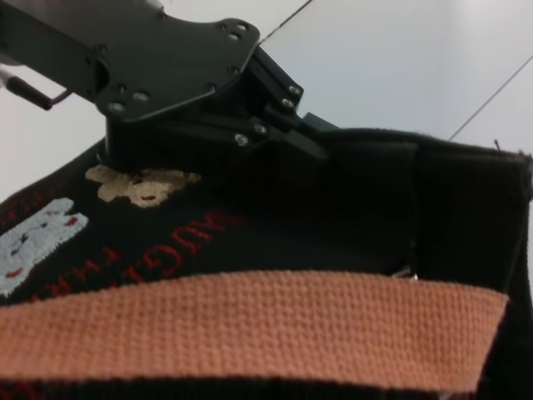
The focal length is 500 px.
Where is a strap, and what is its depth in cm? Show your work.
Pixel: (251, 326)
Edges: (251, 376), (255, 271)
Size in the image = √((255 − 251)² + (376 − 271)²) = 105 px
Actual size ≈ 2.2 cm
Depth = focal length × actual size / size in the image = 500 × 2.2 / 105 = 10.5 cm
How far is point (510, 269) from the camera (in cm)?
13.4
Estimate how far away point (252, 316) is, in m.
0.101
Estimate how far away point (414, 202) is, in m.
0.153
